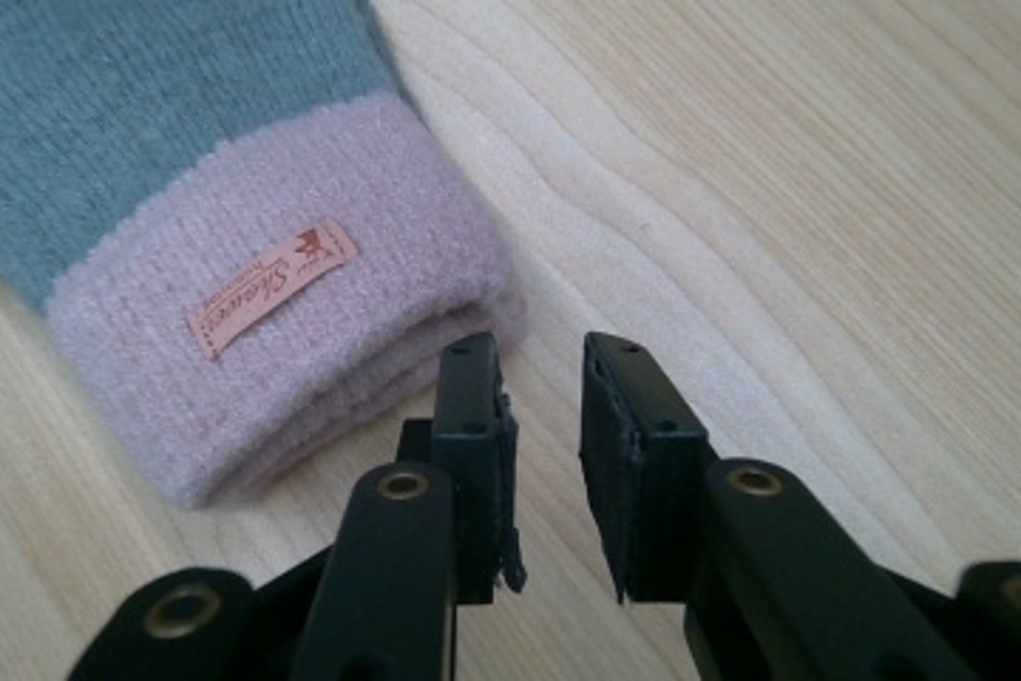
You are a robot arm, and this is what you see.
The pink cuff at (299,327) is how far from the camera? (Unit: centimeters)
13 cm
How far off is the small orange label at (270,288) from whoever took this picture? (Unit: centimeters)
13 cm
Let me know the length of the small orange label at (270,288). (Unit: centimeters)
4 cm
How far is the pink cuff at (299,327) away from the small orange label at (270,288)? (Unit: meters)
0.01 m
